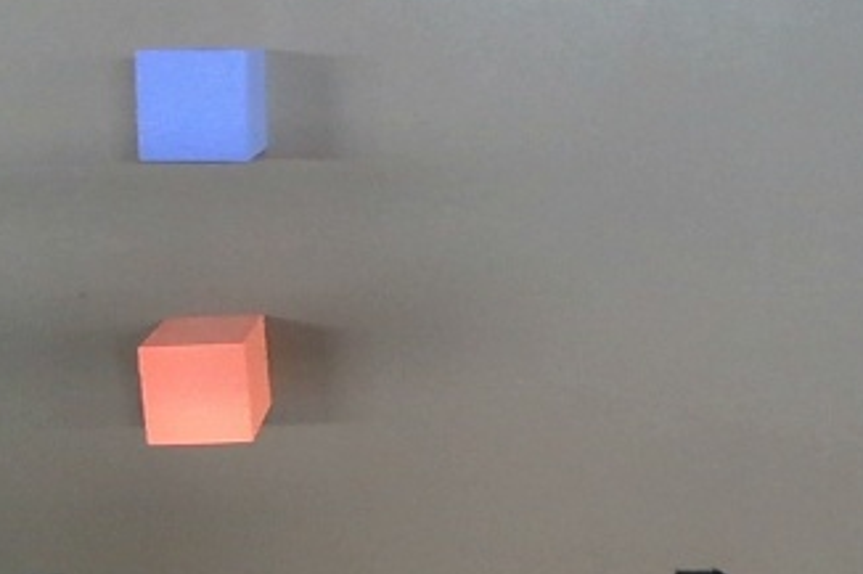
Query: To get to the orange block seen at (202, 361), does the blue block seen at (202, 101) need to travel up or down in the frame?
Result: Down.
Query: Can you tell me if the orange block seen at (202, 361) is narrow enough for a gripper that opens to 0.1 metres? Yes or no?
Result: Yes.
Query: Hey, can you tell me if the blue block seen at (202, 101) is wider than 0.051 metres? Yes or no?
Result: Yes.
